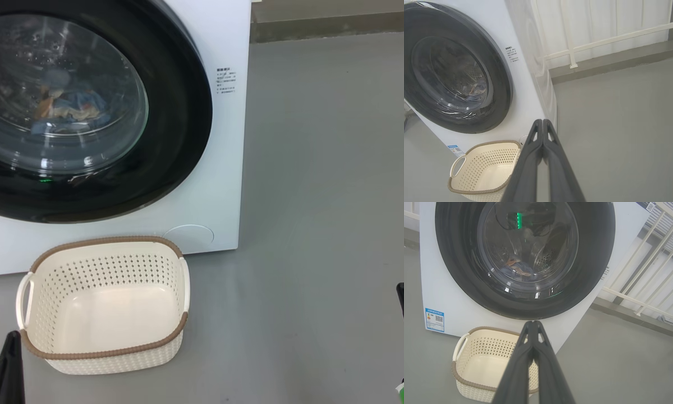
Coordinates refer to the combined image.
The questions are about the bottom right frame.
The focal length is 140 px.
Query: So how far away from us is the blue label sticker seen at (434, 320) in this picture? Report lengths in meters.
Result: I'd estimate 0.495 meters.
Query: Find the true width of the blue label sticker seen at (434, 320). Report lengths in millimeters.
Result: It's about 69 millimeters across.
